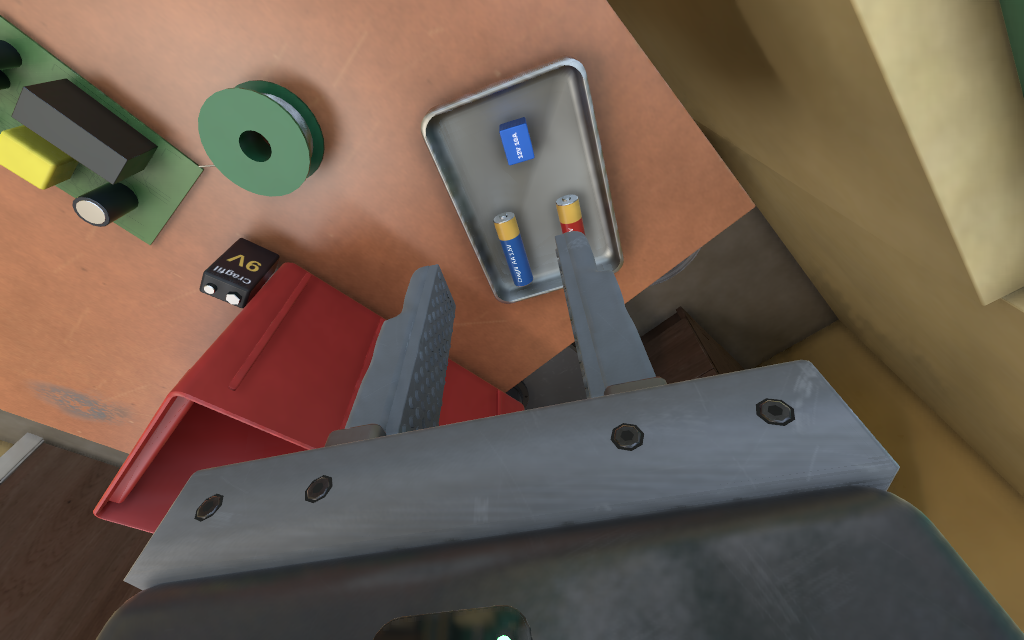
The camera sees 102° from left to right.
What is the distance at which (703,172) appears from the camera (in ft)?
0.836

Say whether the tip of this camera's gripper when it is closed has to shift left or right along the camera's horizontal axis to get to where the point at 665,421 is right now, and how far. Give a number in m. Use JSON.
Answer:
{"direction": "right", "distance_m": 0.026}

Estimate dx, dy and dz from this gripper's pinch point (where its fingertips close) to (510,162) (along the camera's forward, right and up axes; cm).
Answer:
(7.6, 0.3, 7.0)

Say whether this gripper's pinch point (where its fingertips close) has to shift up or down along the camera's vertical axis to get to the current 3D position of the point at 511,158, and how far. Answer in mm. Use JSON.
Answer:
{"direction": "up", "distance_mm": 71}

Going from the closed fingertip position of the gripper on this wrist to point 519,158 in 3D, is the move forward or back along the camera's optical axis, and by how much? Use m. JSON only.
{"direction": "forward", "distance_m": 0.075}

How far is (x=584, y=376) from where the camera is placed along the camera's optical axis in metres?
0.092

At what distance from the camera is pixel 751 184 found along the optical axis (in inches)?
35.93

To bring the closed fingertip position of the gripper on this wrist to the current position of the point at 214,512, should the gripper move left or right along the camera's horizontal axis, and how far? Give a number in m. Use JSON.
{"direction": "left", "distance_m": 0.047}

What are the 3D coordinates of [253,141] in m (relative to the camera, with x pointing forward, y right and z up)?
(0.229, -0.142, 0.098)

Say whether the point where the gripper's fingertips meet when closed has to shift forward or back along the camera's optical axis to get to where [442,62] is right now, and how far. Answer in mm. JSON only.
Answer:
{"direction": "forward", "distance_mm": 63}

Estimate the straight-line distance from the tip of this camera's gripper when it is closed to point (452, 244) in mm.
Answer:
137

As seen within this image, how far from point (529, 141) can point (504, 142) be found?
0.013 metres

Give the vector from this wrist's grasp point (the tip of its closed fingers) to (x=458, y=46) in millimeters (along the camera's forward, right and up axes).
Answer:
(59, -24, 122)

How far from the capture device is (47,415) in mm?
380

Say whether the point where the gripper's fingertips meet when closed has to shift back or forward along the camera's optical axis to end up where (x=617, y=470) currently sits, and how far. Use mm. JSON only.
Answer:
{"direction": "back", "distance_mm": 96}

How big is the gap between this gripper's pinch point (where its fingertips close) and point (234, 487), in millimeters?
104

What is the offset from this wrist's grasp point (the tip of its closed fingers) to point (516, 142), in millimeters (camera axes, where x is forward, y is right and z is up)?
(70, 6, 78)

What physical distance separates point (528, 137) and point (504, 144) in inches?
0.52

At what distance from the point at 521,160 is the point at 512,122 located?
2.0 centimetres

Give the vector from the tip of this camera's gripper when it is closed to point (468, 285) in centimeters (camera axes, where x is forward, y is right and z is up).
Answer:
(14.9, -2.8, 0.7)
